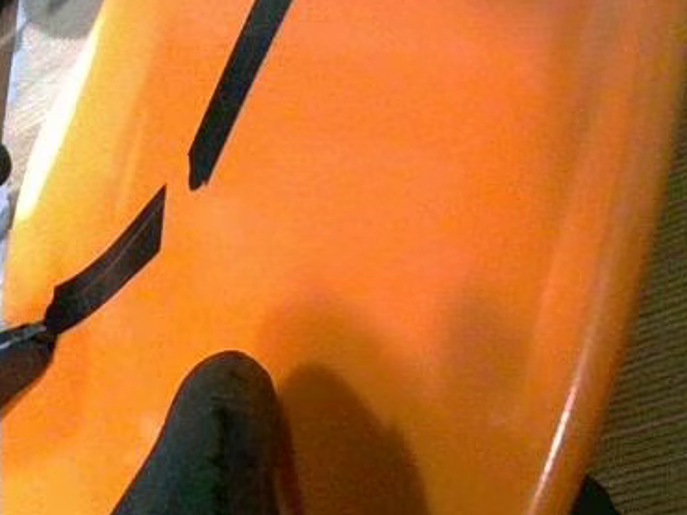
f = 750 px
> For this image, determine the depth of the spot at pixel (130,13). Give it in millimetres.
219 millimetres.
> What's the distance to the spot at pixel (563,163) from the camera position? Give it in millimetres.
69 millimetres.
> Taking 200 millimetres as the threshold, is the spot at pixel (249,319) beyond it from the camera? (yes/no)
No.
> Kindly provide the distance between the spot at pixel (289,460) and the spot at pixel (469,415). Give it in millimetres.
31 millimetres.
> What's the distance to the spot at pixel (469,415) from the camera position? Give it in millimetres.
70 millimetres.
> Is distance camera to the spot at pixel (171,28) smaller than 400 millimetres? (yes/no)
Yes.
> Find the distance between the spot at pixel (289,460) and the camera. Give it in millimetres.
92 millimetres.
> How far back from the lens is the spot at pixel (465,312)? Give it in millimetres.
76 millimetres.
